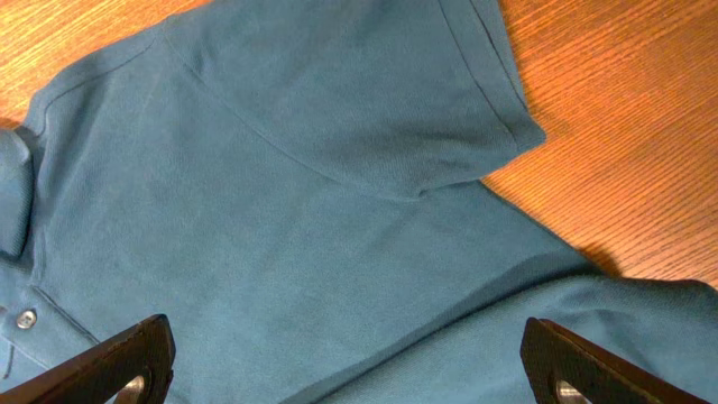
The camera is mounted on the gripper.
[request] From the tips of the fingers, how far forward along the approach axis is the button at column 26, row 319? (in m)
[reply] Roughly 0.126 m ahead of the tips.
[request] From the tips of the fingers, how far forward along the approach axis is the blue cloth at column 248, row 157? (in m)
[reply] Roughly 0.167 m ahead of the tips.
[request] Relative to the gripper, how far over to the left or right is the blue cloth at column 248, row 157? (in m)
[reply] Approximately 0.074 m to the left.
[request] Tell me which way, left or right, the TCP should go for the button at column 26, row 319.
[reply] left
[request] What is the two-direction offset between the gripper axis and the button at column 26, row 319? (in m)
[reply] The gripper should go 0.236 m to the left and 0.113 m down.
